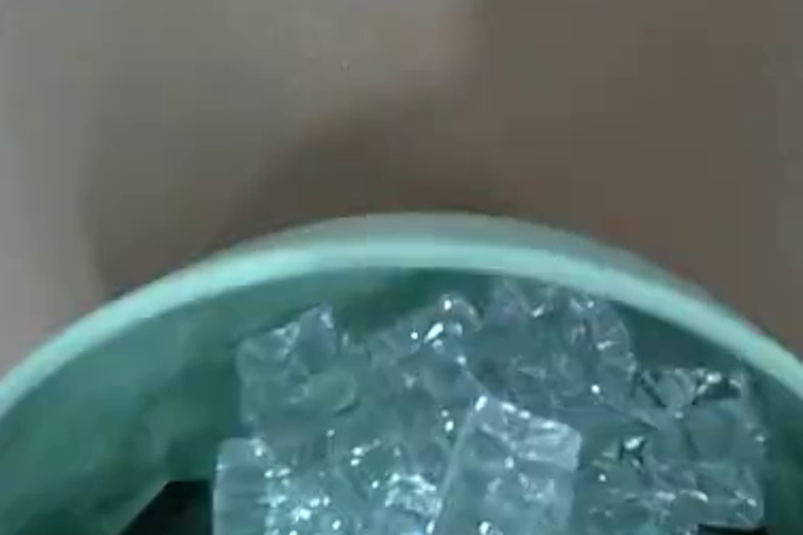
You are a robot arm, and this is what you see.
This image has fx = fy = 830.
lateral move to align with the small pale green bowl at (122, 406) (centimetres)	left by 5
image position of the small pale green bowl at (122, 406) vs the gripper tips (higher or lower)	higher
